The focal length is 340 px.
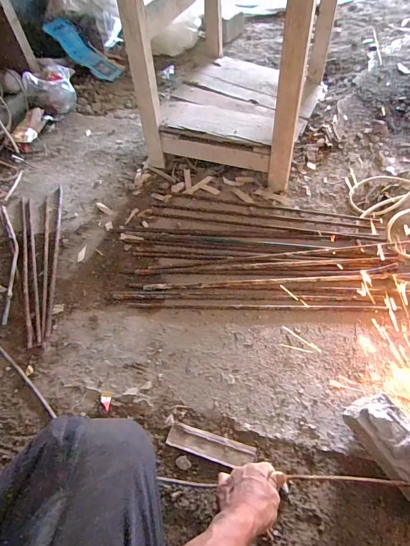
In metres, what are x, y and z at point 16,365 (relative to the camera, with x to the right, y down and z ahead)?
(-0.418, 0.206, 0.764)

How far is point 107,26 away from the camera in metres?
1.670

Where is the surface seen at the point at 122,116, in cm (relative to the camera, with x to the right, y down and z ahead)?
(-32.8, -62.3, 137.2)

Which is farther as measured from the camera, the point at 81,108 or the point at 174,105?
the point at 81,108

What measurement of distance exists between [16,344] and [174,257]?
16.80 inches

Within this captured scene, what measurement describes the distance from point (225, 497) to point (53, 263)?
2.313ft

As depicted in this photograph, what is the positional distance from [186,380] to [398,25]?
6.496 ft

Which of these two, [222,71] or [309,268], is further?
[222,71]

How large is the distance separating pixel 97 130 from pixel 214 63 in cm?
51.1

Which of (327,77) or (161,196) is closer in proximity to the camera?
(161,196)

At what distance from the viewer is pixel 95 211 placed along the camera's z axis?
3.444 feet

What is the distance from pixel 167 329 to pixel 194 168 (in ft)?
1.902

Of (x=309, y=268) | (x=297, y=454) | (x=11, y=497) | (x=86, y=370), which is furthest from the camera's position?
(x=309, y=268)

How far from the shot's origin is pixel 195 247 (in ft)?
3.034

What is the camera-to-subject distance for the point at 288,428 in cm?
63.6

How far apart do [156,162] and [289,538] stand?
3.360 feet

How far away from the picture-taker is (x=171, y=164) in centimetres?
114.3

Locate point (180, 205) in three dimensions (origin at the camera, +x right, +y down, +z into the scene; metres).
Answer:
(-0.073, -0.204, 1.034)

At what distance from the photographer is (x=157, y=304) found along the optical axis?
82.3 cm

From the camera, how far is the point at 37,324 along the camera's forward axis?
0.809 m

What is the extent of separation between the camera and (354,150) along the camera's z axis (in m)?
1.115

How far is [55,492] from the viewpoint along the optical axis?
1.135ft

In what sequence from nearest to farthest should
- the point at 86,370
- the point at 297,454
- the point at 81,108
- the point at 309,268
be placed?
the point at 297,454 → the point at 86,370 → the point at 309,268 → the point at 81,108
